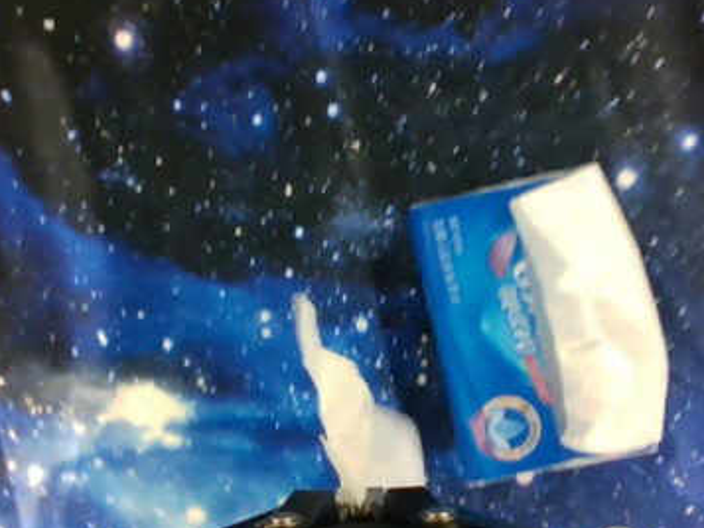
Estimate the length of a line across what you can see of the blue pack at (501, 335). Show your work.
Physical size ≈ 13.3 cm
Edge pixels: (477, 191), (524, 469)
Apparent size = √((524 − 477)² + (469 − 191)²) = 282 px
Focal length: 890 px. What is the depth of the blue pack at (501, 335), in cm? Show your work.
Distance = focal length × physical size / apparent size = 890 × 13.3 / 282 = 42.0 cm
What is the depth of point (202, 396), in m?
0.466
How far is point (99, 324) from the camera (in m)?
0.463
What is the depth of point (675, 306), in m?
0.467
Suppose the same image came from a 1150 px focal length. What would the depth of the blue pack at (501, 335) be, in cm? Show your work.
Distance = focal length × physical size / apparent size = 1150 × 13.3 / 282 = 54.2 cm
